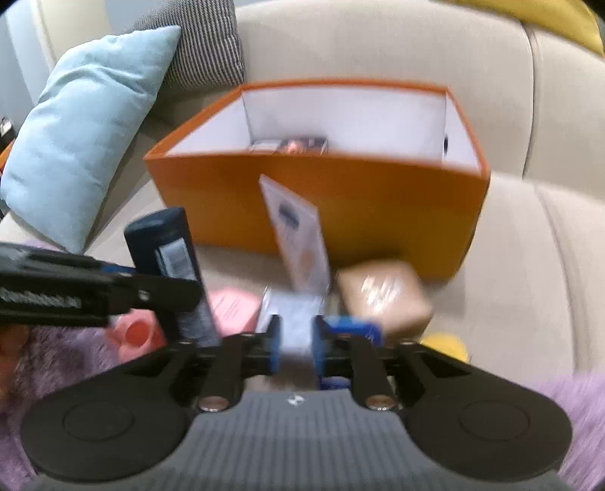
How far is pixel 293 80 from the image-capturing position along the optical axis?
32.5cm

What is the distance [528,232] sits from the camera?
240 mm

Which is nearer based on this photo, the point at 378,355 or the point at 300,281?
the point at 378,355

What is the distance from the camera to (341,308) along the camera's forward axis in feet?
0.758

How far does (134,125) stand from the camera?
0.387m

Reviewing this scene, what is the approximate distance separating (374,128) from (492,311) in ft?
0.878

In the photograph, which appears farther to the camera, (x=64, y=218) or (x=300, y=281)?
(x=64, y=218)

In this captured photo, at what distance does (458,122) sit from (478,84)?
0.202 m

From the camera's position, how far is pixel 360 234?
22.2 centimetres

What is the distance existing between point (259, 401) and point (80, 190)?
47.2 cm

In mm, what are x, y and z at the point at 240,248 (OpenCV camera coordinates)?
(-64, -10, 286)

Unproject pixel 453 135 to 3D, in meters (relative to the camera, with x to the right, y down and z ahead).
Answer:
(0.161, -0.132, 0.252)

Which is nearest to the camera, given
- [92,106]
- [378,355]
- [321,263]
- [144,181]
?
[378,355]

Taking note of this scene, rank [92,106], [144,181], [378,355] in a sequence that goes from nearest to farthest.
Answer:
1. [378,355]
2. [92,106]
3. [144,181]

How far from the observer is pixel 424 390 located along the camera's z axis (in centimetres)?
6.0

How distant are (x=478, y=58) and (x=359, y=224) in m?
0.364

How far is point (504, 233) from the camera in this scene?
0.247 metres

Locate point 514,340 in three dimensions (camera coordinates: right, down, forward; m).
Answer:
(0.169, 0.066, 0.175)

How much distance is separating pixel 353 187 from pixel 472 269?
13.8cm

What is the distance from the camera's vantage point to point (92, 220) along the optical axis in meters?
0.375

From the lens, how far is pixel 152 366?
0.069m

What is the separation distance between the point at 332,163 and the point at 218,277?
159 millimetres

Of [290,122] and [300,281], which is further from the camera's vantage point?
[290,122]
